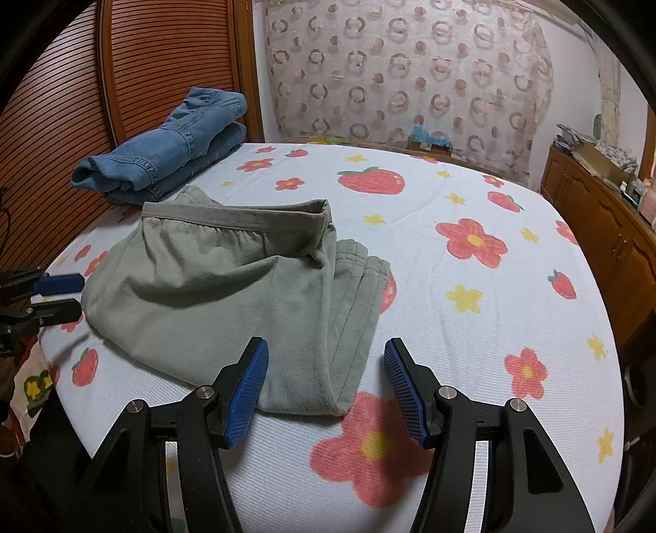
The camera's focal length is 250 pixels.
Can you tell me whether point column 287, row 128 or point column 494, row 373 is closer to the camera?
point column 494, row 373
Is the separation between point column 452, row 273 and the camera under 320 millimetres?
yes
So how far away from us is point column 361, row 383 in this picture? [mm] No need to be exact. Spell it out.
one hundred twenty-three millimetres
